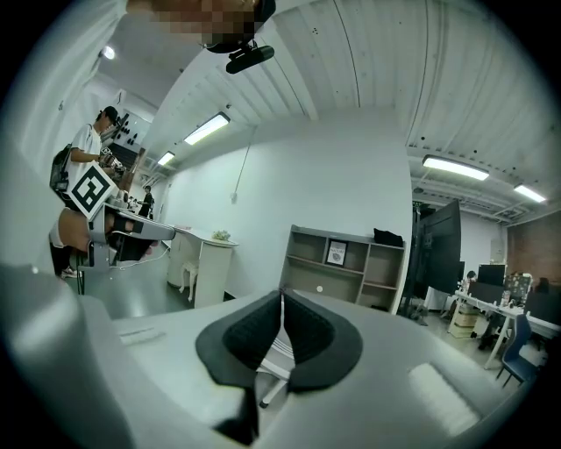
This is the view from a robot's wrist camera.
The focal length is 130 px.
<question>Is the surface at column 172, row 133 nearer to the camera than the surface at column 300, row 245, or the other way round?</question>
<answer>the surface at column 300, row 245</answer>
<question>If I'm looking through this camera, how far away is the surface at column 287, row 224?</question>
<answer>roughly 4.2 feet</answer>
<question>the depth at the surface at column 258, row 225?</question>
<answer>roughly 4.7 feet</answer>
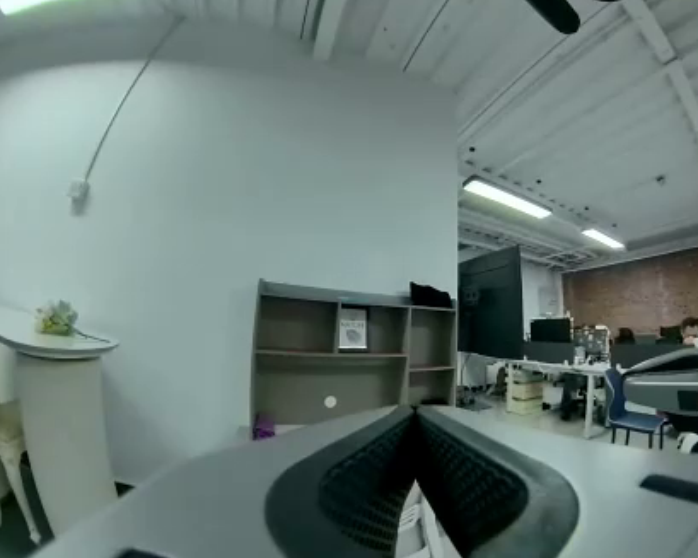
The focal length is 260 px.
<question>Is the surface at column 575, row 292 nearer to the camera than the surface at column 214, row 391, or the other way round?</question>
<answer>the surface at column 214, row 391</answer>
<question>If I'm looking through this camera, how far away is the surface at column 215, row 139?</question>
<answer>roughly 3.8 feet</answer>
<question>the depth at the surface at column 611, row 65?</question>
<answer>roughly 2.8 feet</answer>
